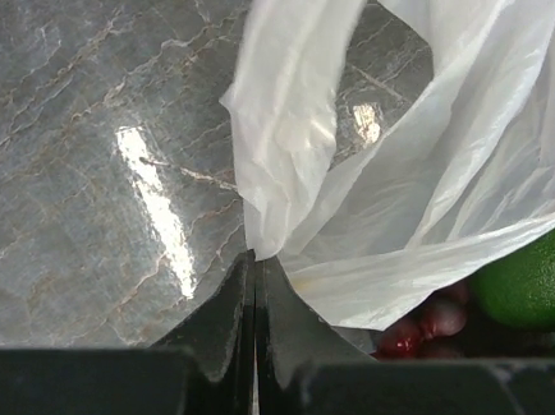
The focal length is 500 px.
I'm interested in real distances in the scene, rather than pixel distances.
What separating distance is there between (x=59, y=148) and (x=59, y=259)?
0.188 ft

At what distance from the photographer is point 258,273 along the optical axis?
12.6cm

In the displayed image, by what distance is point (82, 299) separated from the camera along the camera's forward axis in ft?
0.848

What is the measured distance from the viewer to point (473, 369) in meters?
0.034

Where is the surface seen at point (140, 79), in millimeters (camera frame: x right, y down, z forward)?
(-65, -60, 232)

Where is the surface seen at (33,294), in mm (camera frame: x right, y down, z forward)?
(-126, 45, 254)

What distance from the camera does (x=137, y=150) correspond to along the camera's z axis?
241 mm

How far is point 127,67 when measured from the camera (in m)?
0.229

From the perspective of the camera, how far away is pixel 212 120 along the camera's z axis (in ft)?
0.792

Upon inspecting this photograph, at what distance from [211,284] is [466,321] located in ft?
0.418

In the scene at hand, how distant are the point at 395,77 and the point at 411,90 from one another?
0.034 ft

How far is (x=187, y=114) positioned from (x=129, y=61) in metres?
0.035

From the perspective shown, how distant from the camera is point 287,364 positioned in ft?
0.237

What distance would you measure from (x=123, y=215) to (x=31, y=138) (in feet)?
0.185

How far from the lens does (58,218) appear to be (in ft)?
0.804

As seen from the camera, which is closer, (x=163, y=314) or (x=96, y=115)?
(x=96, y=115)

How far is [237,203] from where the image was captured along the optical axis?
0.838ft

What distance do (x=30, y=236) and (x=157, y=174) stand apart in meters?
0.072

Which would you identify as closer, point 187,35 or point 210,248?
point 187,35

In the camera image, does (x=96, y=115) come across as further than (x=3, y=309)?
No

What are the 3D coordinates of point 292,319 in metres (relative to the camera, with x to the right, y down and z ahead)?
(0.003, 0.021, 0.095)
